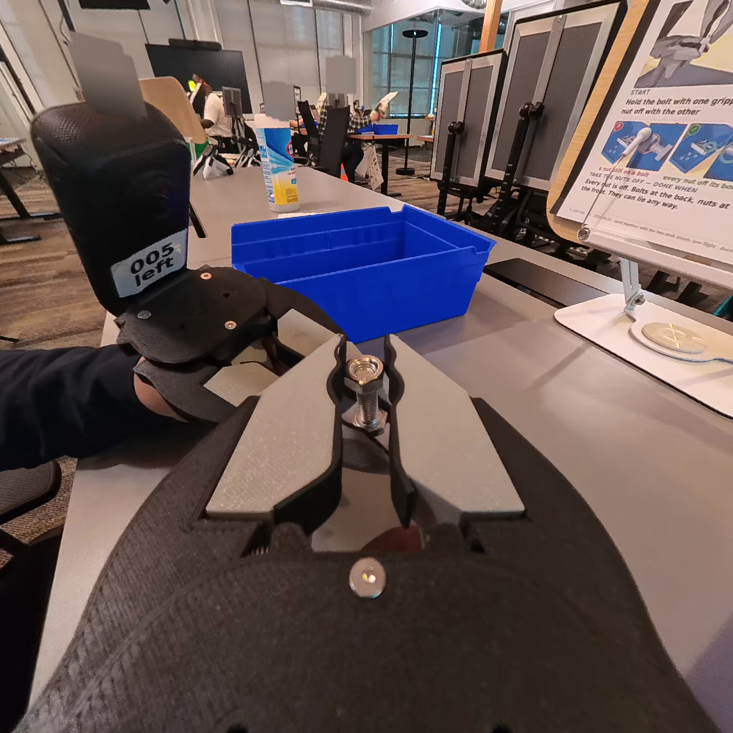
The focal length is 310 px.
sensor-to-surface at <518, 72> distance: 29.1 inches
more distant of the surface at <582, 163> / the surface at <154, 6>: the surface at <154, 6>
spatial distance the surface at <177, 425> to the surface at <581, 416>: 14.9 inches
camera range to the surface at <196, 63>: 188.6 inches
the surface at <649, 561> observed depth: 7.8 inches
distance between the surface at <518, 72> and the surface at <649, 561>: 39.8 inches
